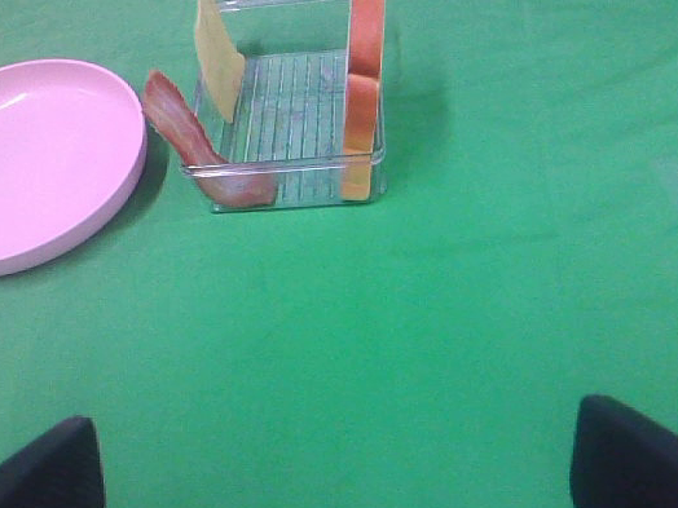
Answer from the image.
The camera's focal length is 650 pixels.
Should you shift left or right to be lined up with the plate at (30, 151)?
left
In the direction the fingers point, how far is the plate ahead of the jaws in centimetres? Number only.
39.3
